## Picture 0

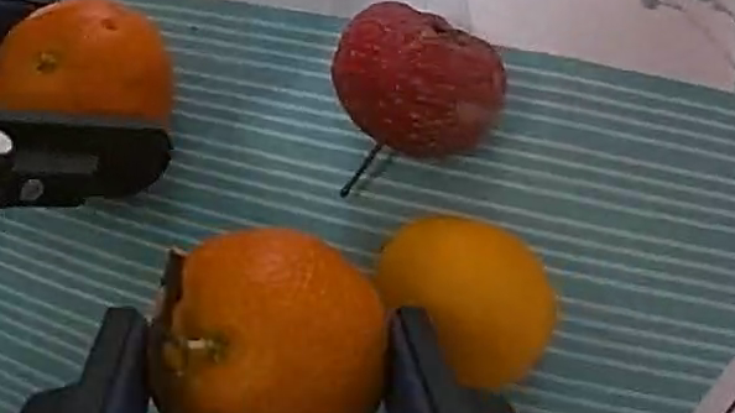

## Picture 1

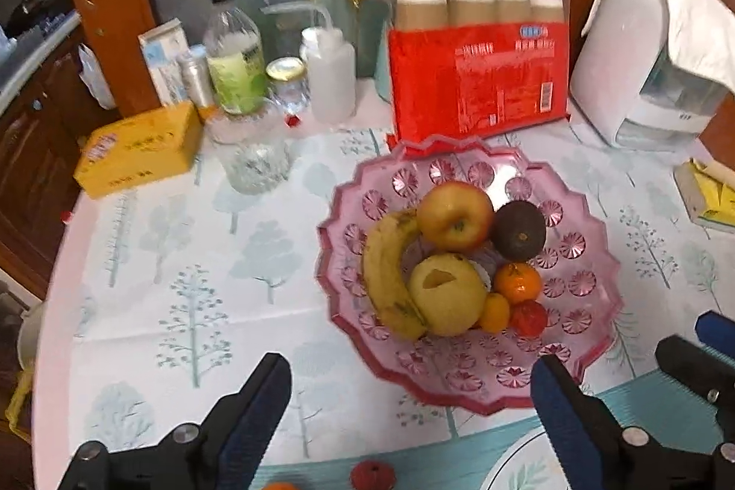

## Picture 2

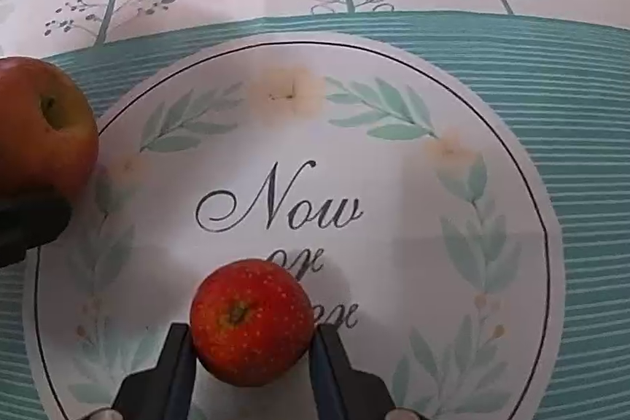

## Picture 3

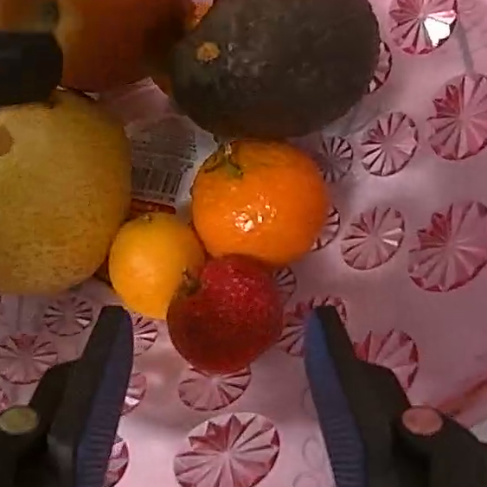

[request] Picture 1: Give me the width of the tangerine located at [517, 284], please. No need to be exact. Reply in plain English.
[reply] The estimated width of the tangerine located at [517, 284] is 44 millimeters.
